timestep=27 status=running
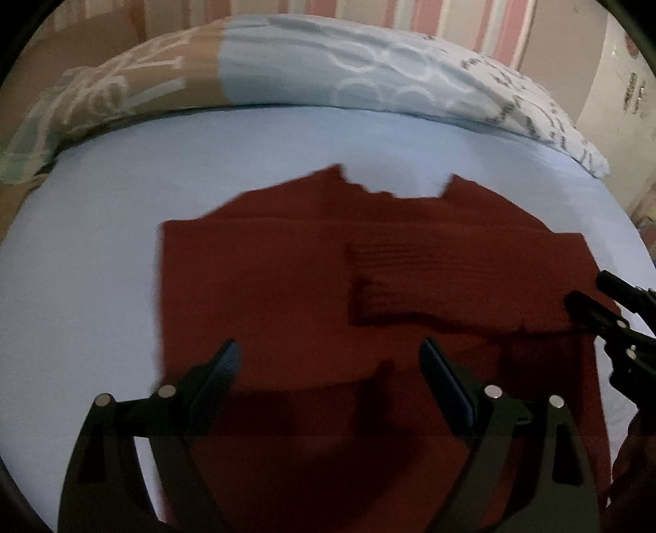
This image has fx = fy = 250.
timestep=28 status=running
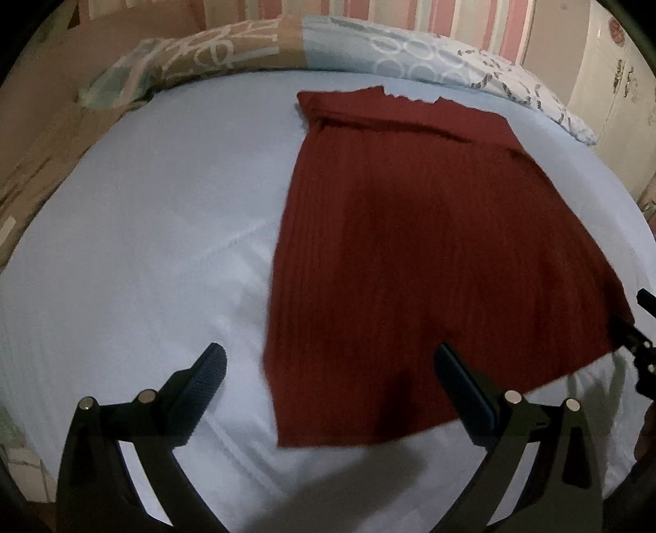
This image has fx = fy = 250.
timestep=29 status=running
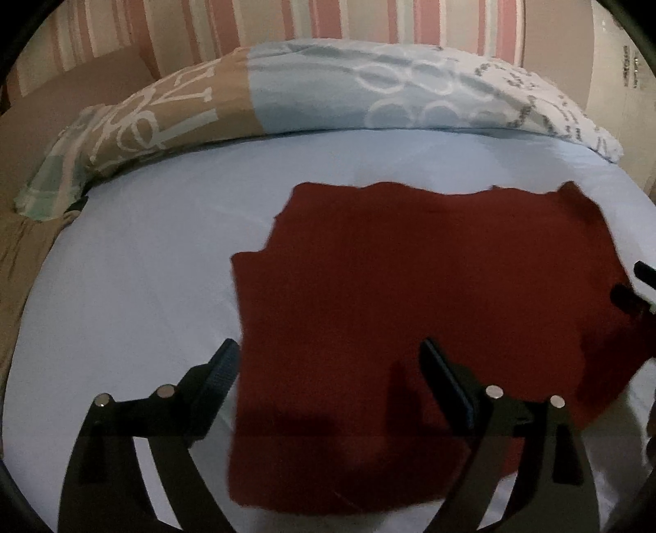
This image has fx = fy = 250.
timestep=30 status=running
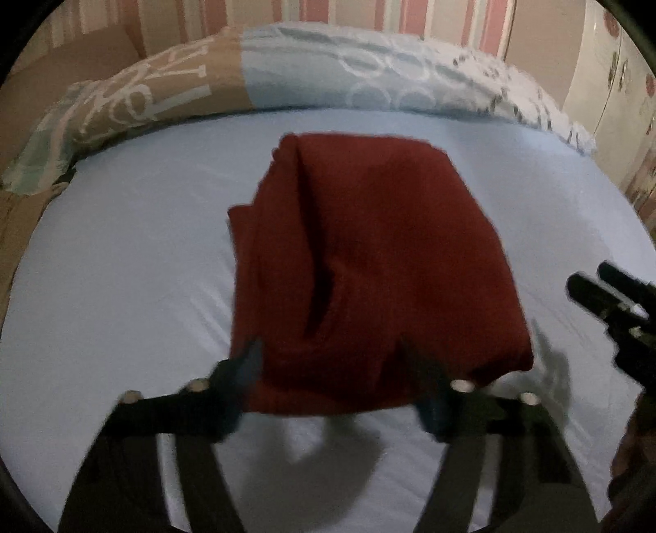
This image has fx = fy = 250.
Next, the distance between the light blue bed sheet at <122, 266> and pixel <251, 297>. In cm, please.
20 cm

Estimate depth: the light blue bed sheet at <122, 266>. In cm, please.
22 cm

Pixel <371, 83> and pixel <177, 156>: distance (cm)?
38 cm

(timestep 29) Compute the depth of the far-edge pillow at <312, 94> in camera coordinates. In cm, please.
35 cm

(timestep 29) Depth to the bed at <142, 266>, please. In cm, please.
24 cm

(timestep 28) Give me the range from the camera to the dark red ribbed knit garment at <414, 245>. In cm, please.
19 cm

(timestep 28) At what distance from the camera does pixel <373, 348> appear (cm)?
14 cm

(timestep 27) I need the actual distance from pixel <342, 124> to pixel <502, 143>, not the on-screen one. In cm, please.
33 cm

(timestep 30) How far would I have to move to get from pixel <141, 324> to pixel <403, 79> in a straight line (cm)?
57 cm

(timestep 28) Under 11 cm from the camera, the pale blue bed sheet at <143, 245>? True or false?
false

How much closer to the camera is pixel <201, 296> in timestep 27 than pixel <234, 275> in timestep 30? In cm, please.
6 cm

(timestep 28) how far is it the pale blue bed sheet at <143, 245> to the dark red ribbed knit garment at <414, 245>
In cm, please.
25 cm

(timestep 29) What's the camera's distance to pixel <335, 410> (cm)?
12 cm

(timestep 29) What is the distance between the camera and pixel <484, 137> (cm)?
38 cm

